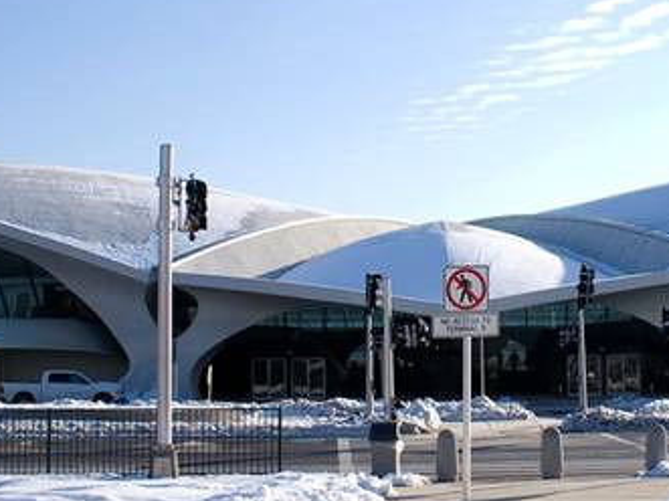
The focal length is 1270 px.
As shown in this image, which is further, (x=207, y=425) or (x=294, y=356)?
(x=294, y=356)

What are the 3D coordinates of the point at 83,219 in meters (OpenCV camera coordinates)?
(-13.62, -1.71, 70.75)

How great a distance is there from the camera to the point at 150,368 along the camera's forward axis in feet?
215

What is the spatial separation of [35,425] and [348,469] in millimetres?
17300

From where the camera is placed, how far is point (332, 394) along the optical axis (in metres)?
66.2

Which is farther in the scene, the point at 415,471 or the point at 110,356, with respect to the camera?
the point at 110,356

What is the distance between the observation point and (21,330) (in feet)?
221

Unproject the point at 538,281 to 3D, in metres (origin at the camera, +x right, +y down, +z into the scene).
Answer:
(10.44, 1.61, 64.62)

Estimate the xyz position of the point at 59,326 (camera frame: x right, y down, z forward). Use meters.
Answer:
(-14.36, 3.97, 68.19)

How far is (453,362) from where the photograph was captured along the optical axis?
216ft

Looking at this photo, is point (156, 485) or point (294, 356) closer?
point (156, 485)

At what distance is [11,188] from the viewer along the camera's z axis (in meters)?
72.9

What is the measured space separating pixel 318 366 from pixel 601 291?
15.3m

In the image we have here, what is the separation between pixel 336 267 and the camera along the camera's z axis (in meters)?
67.1

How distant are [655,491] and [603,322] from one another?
4879 centimetres

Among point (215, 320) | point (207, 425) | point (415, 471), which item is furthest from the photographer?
point (215, 320)

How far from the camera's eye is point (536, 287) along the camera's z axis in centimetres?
6346

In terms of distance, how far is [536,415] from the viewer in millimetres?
46828

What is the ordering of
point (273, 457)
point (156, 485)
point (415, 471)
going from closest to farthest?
point (156, 485)
point (415, 471)
point (273, 457)

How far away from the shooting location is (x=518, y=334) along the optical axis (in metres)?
65.7

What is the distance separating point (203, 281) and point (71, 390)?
11810 millimetres

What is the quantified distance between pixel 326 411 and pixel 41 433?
47.2 ft

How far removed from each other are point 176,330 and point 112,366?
5.96 meters
